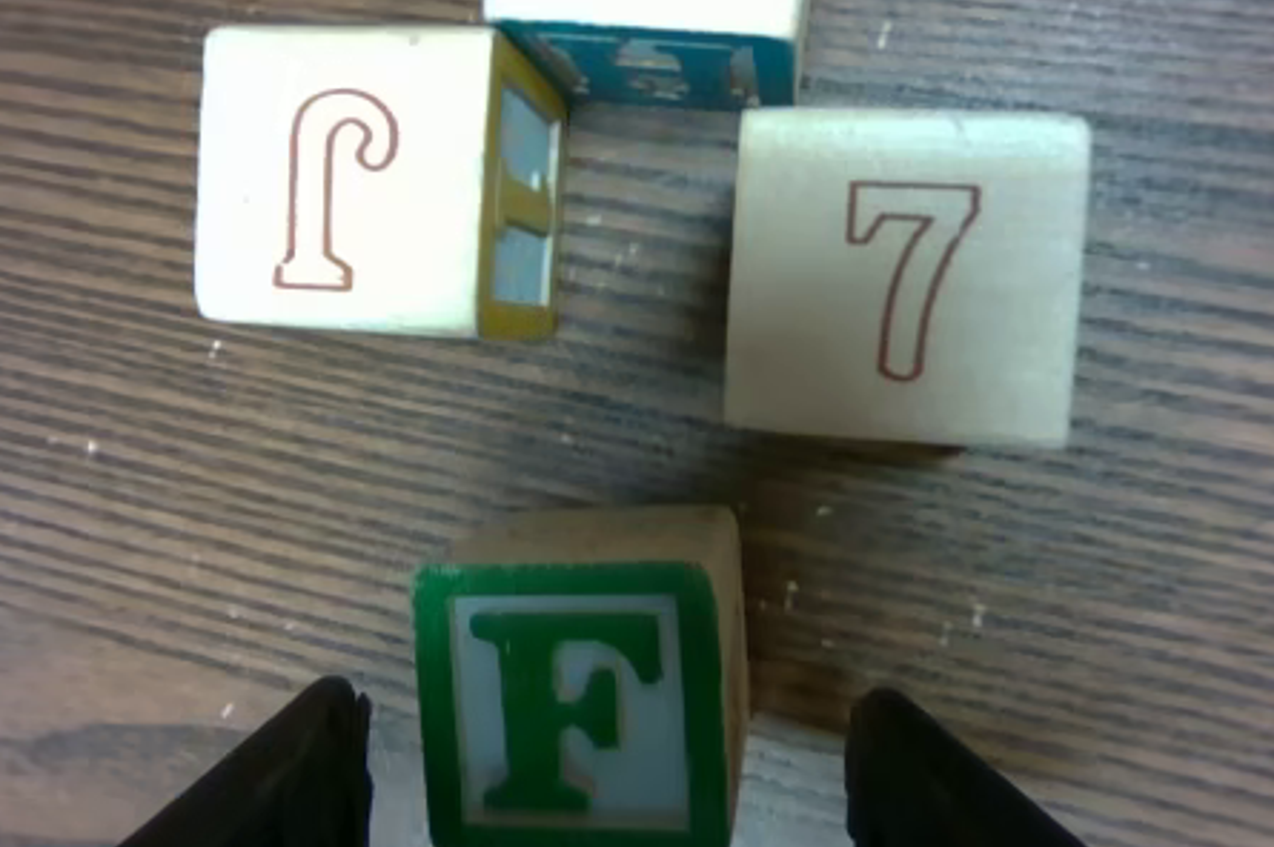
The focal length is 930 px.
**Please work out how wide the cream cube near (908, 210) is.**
1.2 inches.

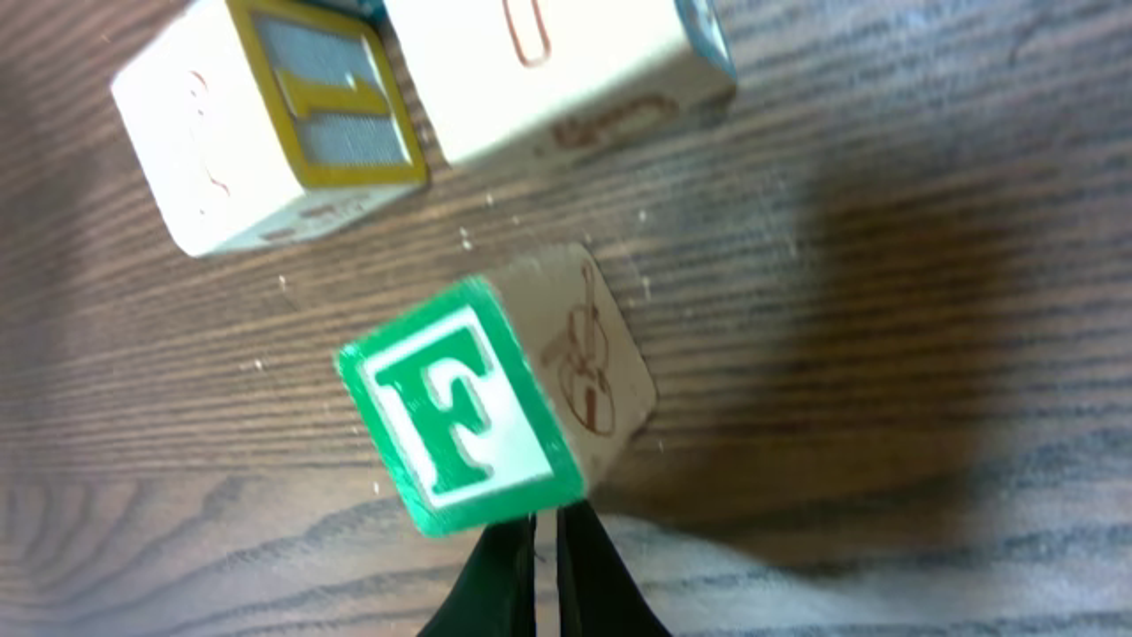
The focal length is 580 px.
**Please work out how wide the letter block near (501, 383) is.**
1.6 inches.

